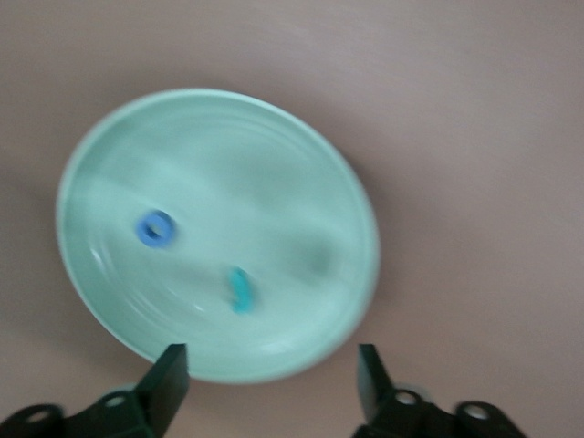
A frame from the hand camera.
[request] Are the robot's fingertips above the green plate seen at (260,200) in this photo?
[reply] No.
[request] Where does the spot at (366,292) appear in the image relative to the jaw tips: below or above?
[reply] Above.
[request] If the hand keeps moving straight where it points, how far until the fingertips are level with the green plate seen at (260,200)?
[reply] 3 inches.
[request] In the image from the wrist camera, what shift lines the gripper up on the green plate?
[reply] 0 inches left; 3 inches up.
